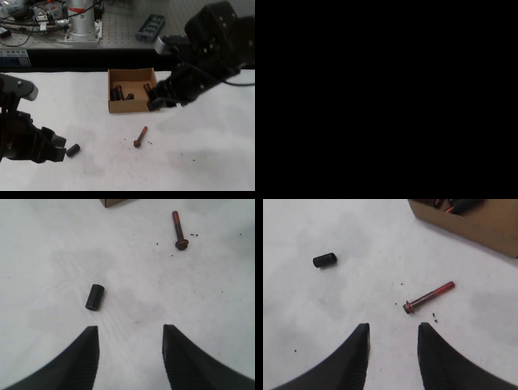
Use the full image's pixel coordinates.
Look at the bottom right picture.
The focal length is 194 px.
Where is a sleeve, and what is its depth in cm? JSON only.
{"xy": [325, 260], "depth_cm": 31.4}
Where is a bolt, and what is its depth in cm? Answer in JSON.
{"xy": [427, 297], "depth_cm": 26.4}
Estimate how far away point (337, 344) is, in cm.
29.8
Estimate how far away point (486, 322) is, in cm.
24.6
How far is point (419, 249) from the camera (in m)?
0.293
